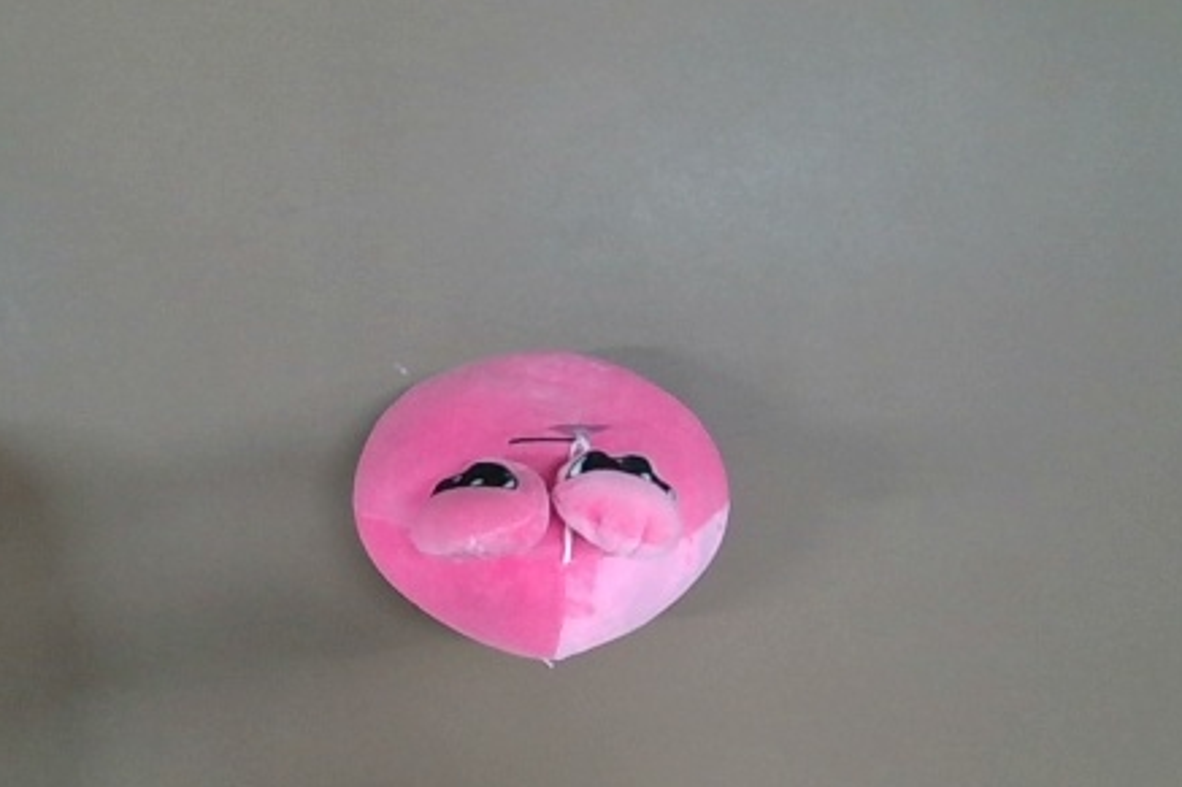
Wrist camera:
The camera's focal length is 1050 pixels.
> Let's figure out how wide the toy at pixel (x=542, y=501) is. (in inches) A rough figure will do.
approximately 7 inches
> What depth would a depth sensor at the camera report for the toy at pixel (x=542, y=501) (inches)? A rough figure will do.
approximately 17 inches
